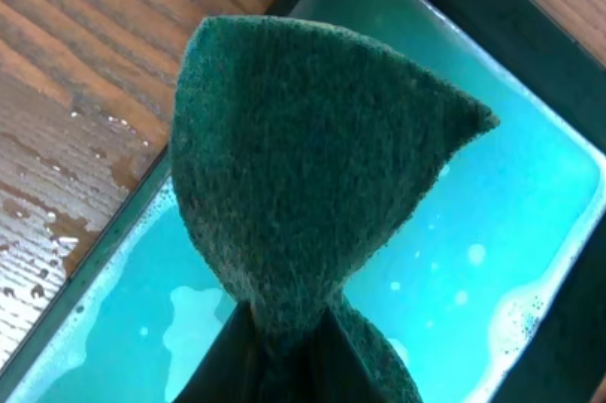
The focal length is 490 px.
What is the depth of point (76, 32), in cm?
18.3
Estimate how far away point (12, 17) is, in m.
0.18
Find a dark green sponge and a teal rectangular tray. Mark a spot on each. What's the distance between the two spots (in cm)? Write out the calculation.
Dark green sponge: pixel (320, 127), depth: about 8.4 cm
Teal rectangular tray: pixel (503, 290), depth: about 21.7 cm
Gap in the image plane: about 11.3 cm
Depth gap = 21.7 - 8.4 = 13.3 cm
Straight-line distance = sqrt(gap in the image plane^2 + depth gap^2) = sqrt(11.3^2 + 13.3^2) = 17.5 cm
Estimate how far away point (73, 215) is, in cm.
18.4
